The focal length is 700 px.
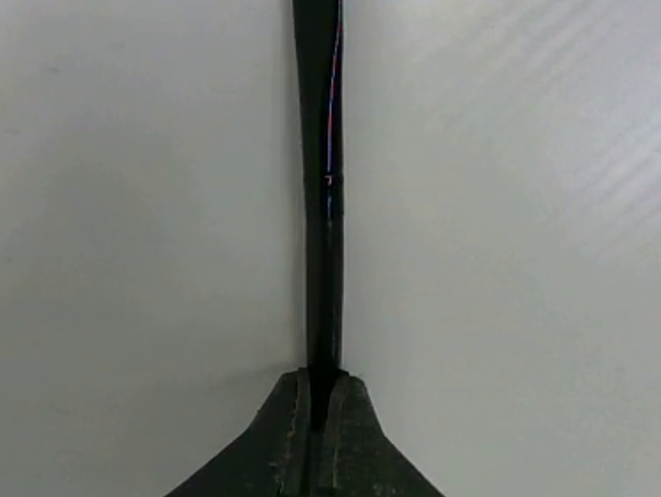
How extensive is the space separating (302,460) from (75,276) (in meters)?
0.071

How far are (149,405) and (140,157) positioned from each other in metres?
0.055

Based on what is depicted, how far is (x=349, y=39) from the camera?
0.130m

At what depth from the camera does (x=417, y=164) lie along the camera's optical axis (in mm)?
138

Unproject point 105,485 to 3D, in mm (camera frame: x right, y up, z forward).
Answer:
(-52, -55, 159)

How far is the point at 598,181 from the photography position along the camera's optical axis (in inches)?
5.56

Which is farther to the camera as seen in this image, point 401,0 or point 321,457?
point 401,0

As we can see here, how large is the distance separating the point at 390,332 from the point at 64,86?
80 mm

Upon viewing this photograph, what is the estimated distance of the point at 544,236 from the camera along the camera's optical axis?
0.475ft

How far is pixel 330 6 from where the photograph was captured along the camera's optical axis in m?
0.125

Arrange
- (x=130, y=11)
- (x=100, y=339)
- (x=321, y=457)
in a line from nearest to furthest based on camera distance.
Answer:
(x=321, y=457) < (x=130, y=11) < (x=100, y=339)

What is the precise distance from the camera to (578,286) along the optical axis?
0.149 meters

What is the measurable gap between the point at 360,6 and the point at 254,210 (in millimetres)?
43

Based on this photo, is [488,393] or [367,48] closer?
[367,48]

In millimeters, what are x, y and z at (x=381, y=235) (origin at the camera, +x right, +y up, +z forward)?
(11, 3, 143)

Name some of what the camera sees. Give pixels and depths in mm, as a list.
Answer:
- thin black stick (319, 142): 134 mm

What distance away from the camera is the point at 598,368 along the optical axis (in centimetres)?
15.6

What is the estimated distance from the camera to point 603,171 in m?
0.141
